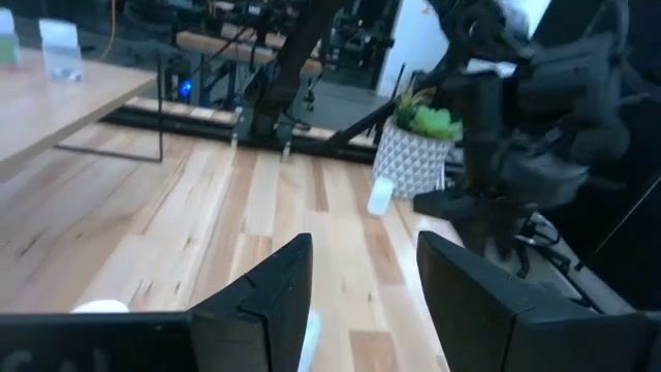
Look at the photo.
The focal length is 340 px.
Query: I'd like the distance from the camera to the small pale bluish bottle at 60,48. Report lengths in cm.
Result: 38 cm
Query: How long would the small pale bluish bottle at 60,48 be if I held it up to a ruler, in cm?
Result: 6 cm
